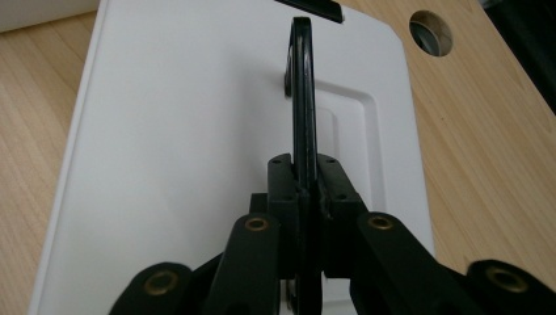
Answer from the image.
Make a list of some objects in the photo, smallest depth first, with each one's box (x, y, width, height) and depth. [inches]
black plastic part: [467, 260, 89, 55]; 2.6 in
black plastic part: [203, 213, 76, 102]; 2.7 in
black plastic part: [351, 213, 134, 102]; 2.9 in

